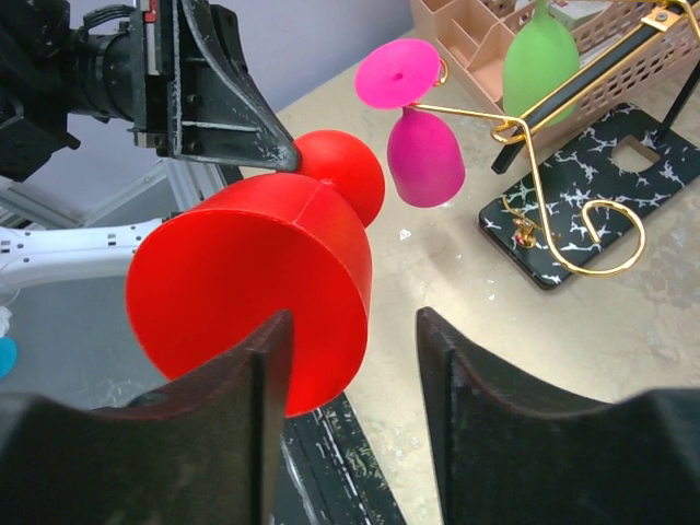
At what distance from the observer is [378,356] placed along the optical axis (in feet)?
1.89

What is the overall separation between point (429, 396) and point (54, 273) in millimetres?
531

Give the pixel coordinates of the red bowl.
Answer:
(246,289)

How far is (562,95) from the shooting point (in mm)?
318

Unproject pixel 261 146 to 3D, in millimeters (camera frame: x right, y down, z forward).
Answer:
(-61, -79, 277)

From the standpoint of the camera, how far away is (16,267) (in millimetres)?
472

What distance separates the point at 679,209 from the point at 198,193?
2.369 feet

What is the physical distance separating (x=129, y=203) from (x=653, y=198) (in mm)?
836

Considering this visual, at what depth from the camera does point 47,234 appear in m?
0.49

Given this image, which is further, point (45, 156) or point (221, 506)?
point (45, 156)

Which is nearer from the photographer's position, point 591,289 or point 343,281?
point 343,281

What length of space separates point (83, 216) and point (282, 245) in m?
0.84

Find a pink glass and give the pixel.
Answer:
(424, 159)

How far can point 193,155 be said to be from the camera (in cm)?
28.5

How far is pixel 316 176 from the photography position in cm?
27.7

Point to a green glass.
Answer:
[538,60]

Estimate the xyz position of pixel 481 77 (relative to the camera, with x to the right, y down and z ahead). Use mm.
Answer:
(190, -292, 650)

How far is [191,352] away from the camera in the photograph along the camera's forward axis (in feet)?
0.51

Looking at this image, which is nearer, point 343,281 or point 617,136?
point 343,281

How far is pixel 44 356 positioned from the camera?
73.6 cm
